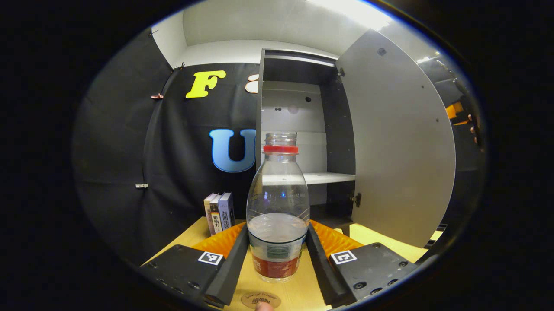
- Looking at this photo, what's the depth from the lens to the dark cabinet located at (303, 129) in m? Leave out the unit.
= 0.714
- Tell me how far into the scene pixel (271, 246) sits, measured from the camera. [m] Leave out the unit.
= 0.094
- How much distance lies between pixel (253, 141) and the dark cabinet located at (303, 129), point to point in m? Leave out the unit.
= 0.315
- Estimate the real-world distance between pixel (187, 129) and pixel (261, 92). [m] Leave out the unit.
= 0.635
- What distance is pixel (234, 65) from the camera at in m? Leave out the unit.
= 0.886
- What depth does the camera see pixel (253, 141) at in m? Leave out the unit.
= 0.833
